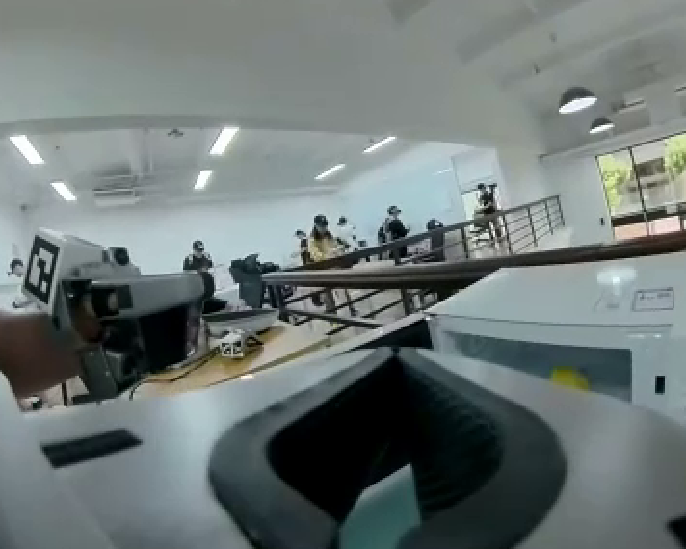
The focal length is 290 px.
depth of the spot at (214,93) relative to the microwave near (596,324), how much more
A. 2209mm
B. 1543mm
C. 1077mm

B

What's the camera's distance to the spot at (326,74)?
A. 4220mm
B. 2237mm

B

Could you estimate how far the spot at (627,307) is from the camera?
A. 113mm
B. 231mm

B

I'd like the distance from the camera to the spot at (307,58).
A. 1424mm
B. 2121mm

B

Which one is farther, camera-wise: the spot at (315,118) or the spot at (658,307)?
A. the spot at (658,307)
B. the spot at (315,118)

B

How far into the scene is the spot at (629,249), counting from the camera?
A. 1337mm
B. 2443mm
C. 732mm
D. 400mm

D

